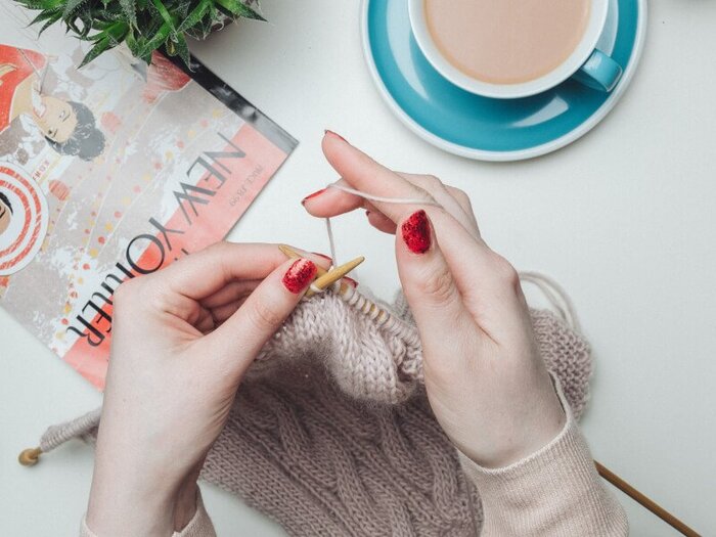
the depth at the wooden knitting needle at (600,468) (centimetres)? 53.7 centimetres
